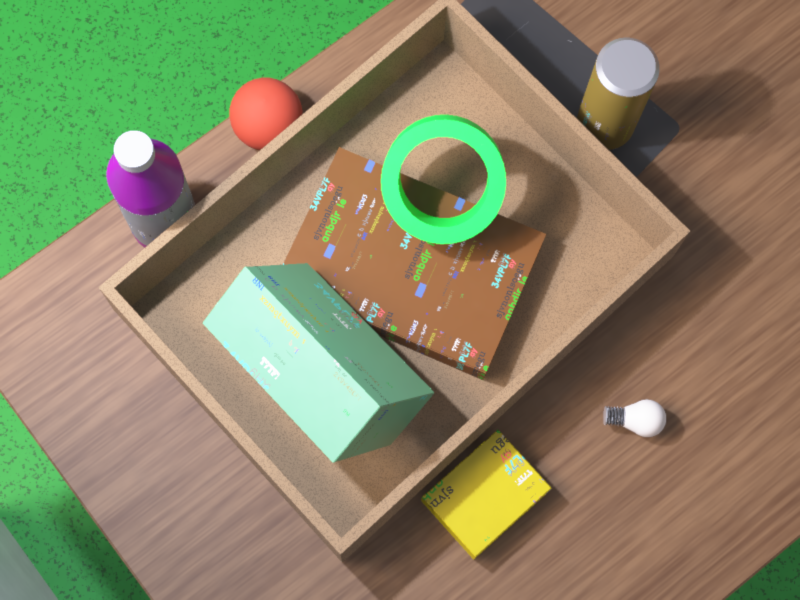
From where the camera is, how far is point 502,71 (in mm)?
1335

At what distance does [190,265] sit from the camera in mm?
1338

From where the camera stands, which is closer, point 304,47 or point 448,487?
point 448,487

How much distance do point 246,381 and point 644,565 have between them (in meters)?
0.376

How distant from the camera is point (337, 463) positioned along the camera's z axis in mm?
1294

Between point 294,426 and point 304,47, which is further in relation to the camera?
point 304,47

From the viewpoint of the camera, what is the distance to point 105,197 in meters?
2.087

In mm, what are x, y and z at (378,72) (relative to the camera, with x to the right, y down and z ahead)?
(-19, -201, 1331)

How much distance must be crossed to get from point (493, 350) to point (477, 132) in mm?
187

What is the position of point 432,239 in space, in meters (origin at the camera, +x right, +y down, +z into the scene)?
(0.027, -0.051, 1.270)

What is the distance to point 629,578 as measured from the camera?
50.28 inches

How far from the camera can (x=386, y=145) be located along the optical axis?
1.370m

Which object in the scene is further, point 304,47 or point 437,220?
point 304,47

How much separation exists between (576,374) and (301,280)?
0.260 meters

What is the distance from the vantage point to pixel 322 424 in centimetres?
117.6

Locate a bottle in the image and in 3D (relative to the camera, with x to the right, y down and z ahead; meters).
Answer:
[148, 185], at (-0.201, -0.091, 1.203)

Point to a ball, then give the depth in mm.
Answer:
[263,111], 1312 mm

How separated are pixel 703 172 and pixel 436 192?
0.249 meters

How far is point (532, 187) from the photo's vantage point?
1.362m
